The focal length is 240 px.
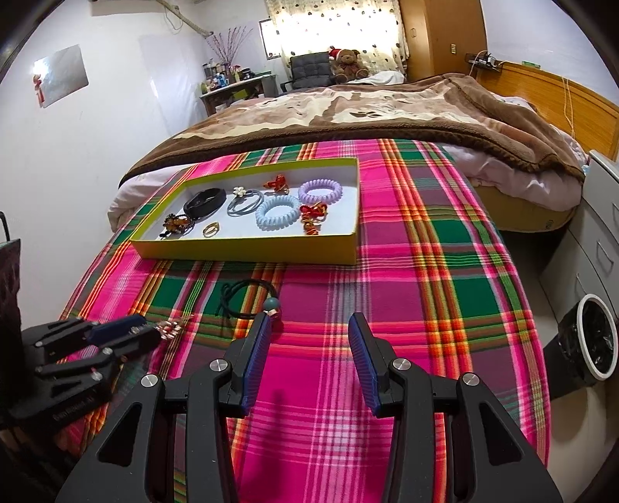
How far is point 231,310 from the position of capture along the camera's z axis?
18.5cm

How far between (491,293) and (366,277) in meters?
0.110

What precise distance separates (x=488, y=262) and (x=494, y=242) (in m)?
0.033

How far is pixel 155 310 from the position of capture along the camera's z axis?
0.201 meters

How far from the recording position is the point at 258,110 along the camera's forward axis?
114.3 cm

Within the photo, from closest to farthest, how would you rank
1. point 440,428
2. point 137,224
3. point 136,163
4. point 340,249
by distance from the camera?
point 440,428
point 340,249
point 137,224
point 136,163

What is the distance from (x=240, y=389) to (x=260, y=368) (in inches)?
0.81

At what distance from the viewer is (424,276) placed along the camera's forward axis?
0.177 m

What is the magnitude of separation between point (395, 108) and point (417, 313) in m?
1.050

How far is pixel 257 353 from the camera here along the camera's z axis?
8.8 centimetres

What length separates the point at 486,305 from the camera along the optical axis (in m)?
0.145

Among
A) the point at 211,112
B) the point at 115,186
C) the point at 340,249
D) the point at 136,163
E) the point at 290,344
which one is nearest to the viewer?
the point at 290,344

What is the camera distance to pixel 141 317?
16.5cm

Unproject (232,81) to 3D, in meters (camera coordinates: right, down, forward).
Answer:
(-0.832, -1.980, 2.001)

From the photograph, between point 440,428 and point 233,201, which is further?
point 233,201

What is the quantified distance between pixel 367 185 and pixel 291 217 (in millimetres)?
112

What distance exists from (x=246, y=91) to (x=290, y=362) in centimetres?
274.8

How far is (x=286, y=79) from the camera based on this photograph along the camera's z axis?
207.7cm

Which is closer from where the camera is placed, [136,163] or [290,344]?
[290,344]

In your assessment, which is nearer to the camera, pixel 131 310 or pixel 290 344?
pixel 290 344

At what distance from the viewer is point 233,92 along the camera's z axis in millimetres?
2034

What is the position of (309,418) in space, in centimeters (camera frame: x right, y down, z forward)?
(0.1, 9.6, 12.1)

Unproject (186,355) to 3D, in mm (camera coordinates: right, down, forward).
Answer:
(-98, 77, 163)
